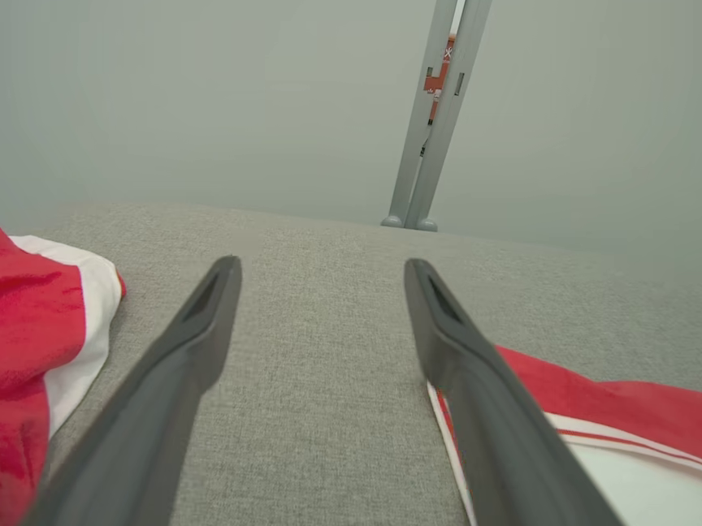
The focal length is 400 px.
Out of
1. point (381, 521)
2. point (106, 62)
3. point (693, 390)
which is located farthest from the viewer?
point (106, 62)

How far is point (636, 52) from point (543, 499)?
79.9 centimetres

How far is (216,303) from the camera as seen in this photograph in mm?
84

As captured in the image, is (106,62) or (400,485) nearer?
(400,485)

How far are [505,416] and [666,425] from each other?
244 millimetres

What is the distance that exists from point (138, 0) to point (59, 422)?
60.8 cm

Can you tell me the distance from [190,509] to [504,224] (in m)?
0.744

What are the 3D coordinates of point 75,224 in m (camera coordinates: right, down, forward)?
(-0.256, -0.036, 0.340)

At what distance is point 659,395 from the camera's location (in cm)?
25.9

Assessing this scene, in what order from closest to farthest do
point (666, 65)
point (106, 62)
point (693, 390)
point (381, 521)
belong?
point (381, 521) < point (693, 390) < point (106, 62) < point (666, 65)

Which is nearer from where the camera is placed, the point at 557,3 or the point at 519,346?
the point at 519,346

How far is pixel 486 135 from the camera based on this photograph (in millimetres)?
690

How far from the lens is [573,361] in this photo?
27.9 cm

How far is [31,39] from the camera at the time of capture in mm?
538

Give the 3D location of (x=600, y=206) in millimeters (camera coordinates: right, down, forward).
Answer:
(468, -107, 781)

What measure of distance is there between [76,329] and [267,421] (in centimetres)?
11.1

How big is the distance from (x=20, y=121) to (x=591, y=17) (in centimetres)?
93.1

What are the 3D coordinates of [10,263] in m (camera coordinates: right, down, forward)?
(-0.193, 0.001, 0.203)

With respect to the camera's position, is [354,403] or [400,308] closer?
[354,403]

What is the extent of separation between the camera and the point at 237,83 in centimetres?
60.7

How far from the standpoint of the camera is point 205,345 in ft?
0.250

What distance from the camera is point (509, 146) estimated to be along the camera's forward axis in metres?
0.704

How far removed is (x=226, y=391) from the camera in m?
0.212
